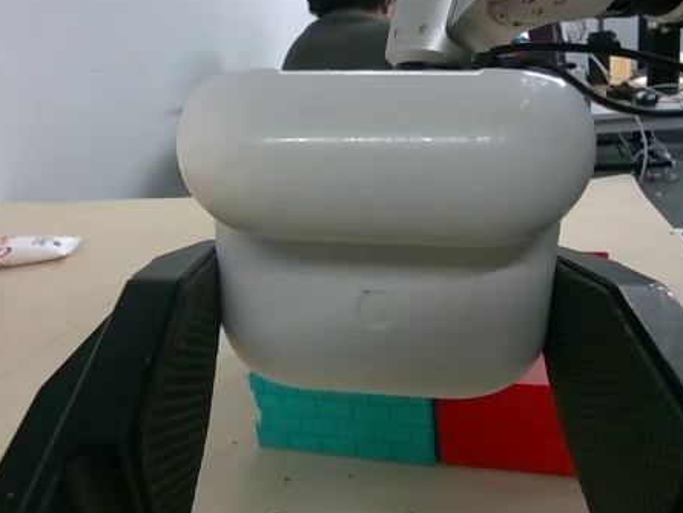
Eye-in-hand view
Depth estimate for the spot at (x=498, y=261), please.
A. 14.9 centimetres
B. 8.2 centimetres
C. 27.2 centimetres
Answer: B
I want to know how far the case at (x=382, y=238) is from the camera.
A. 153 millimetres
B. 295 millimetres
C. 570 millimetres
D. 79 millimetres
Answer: D
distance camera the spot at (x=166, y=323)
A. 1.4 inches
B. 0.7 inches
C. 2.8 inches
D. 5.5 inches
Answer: C
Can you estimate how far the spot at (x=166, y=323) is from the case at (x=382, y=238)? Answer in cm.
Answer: 2.9 centimetres.
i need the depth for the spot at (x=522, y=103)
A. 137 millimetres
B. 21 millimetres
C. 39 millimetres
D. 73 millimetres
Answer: D
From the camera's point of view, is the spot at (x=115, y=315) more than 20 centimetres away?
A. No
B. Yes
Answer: A
